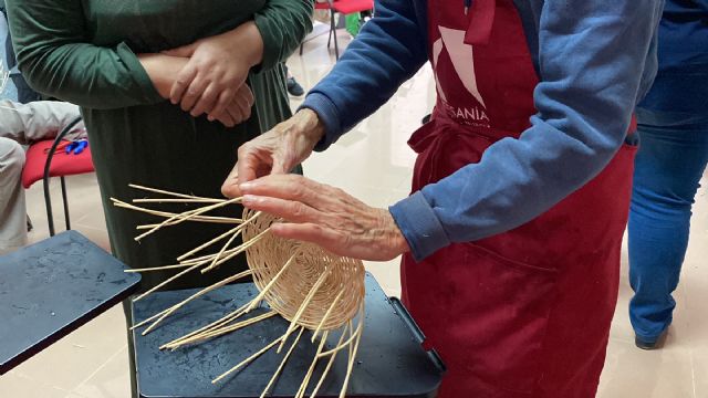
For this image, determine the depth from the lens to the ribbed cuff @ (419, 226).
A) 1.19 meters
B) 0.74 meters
A
